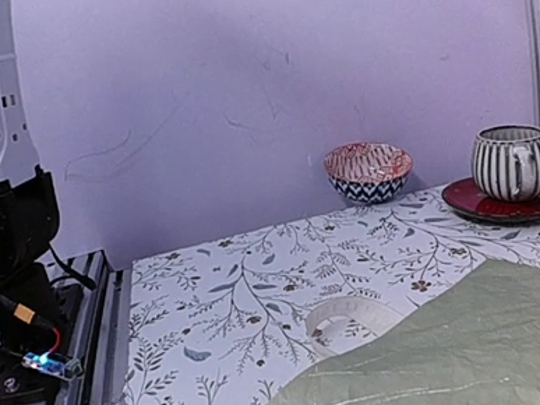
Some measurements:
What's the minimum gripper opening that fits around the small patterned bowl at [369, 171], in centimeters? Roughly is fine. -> 10 centimeters
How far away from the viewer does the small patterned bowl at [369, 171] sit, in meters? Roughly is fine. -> 0.62 meters
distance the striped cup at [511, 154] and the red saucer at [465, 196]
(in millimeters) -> 85 millimeters
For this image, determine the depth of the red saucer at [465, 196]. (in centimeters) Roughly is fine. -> 54 centimeters
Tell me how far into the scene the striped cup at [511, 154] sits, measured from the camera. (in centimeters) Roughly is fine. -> 47 centimeters
